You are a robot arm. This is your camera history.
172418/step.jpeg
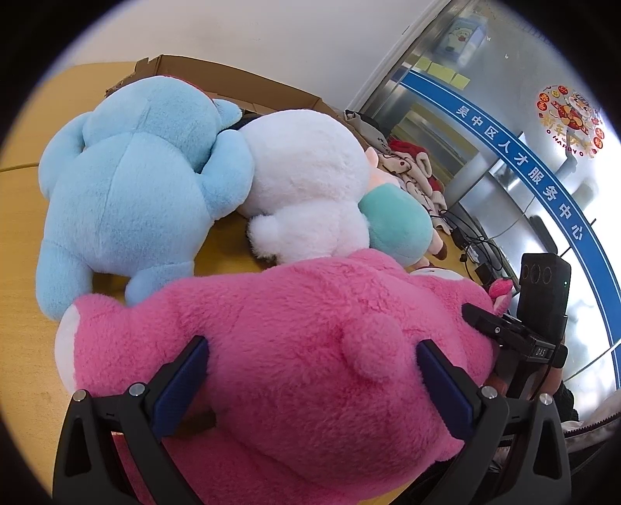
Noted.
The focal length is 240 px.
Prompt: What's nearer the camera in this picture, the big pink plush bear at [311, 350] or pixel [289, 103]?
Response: big pink plush bear at [311, 350]

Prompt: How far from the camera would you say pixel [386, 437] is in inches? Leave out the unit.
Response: 3.2

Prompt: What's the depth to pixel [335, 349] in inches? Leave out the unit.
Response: 3.8

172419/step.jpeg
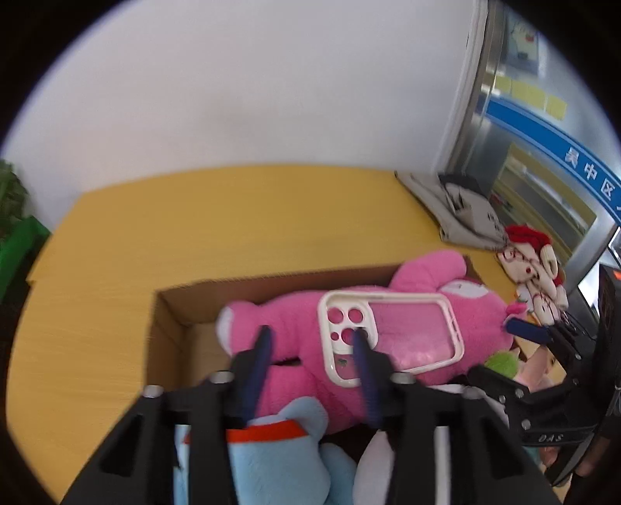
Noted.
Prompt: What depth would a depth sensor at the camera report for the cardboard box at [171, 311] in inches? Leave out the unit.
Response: 10.2

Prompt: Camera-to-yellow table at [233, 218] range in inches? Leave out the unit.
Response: 19.0

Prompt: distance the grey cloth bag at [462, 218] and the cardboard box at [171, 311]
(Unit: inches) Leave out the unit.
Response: 26.2

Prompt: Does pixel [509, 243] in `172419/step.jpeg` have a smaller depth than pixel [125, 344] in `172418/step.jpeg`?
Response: No.

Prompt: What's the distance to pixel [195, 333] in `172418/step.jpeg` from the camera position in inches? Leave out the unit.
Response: 4.1

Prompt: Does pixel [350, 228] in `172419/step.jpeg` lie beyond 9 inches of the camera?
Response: Yes.

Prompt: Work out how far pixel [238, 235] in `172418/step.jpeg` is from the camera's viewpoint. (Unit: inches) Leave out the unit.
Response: 8.1

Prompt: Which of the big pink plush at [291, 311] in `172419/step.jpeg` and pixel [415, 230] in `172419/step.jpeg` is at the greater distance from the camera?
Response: pixel [415, 230] in `172419/step.jpeg`

